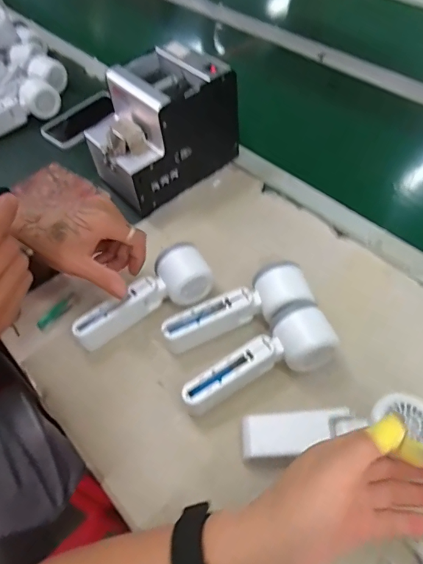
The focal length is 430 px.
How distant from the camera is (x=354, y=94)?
1459mm

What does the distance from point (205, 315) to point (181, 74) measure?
326 mm

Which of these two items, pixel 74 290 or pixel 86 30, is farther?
pixel 86 30

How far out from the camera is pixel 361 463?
0.274m

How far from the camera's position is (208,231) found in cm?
57.8

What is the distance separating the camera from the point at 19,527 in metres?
0.544

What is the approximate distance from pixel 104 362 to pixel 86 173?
1.082ft

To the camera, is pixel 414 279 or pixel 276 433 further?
pixel 414 279

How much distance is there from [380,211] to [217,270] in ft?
4.654

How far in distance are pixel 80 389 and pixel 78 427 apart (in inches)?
1.59

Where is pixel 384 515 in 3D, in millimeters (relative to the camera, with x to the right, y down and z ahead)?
(122, 165, 305)

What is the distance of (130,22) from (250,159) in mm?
1691

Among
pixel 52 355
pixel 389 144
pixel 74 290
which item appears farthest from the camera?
pixel 389 144

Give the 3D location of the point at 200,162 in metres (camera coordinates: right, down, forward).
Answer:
(-0.016, -0.166, 0.600)

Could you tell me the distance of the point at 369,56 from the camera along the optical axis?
1.444m

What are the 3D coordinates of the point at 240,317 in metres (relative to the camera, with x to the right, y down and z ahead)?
(0.032, 0.039, 0.475)

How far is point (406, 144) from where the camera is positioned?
1.556 metres

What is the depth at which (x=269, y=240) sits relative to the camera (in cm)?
56.9

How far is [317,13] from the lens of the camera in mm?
1442

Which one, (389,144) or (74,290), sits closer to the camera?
(74,290)

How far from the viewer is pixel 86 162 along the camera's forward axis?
0.663 metres

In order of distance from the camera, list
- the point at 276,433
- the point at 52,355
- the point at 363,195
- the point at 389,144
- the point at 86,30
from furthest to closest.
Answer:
the point at 86,30, the point at 363,195, the point at 389,144, the point at 52,355, the point at 276,433

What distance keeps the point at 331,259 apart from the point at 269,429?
244mm
